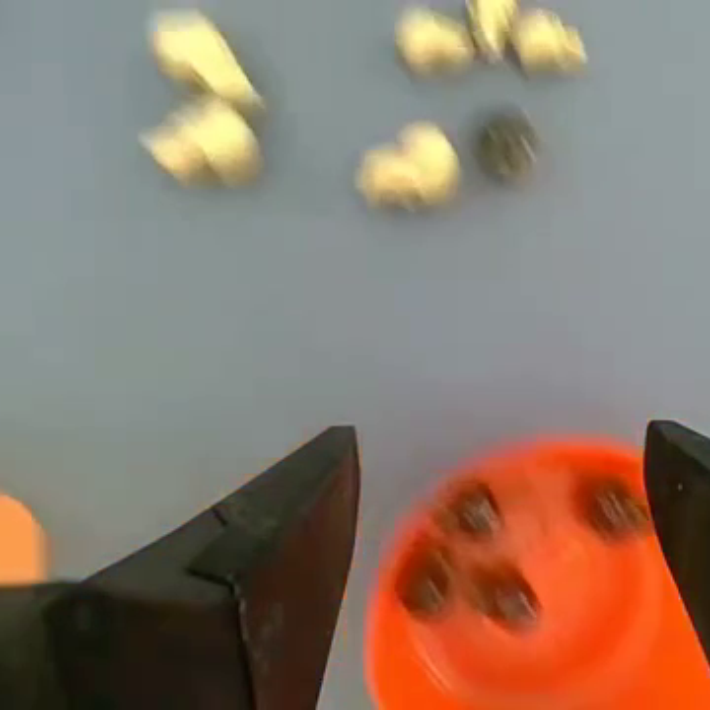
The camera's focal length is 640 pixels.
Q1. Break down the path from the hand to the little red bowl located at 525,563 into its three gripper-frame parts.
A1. Right 0.020 meters, down 0.095 meters, forward 0.093 meters.

